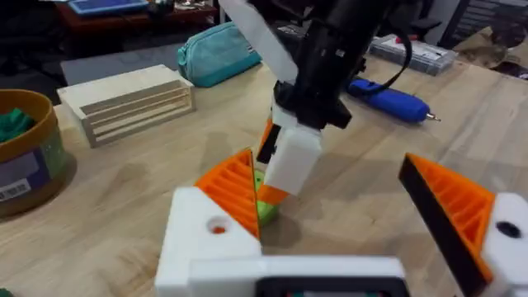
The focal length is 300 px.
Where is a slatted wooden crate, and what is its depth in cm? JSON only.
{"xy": [118, 104], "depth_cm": 47.7}
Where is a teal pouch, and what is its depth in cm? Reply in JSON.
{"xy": [217, 54], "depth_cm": 62.7}
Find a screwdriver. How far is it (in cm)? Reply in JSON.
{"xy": [394, 102], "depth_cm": 55.2}
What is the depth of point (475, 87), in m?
0.709
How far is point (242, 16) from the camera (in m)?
0.248
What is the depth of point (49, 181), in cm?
35.2
